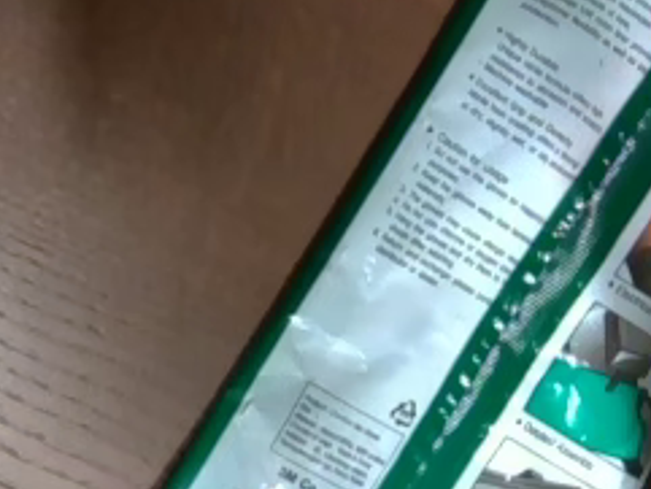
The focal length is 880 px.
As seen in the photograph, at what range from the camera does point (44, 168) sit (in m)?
0.23

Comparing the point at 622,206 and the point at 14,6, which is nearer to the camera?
the point at 14,6

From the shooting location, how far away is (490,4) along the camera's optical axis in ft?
0.82

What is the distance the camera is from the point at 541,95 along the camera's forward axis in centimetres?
25.4

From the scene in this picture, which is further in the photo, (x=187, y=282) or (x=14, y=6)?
(x=187, y=282)

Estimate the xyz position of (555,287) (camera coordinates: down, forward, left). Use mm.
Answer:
(13, 266, -66)

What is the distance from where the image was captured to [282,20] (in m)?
0.24

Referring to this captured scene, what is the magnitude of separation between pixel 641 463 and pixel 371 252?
11.0 cm

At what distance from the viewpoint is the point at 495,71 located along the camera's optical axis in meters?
0.25

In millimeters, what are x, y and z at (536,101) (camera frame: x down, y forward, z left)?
(-40, 254, -58)

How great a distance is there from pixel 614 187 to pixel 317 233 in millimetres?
87

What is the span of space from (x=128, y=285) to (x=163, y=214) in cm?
2.2

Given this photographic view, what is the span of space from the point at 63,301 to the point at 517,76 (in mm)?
141

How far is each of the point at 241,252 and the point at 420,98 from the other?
0.217 feet

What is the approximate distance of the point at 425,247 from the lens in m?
0.26

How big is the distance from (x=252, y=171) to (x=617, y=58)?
108 millimetres

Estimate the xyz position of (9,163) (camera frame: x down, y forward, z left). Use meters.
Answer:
(-0.022, 0.229, 0.085)

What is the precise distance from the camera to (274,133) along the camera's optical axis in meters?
0.25

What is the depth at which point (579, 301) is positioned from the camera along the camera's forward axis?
0.27 metres

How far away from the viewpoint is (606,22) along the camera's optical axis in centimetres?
25.4
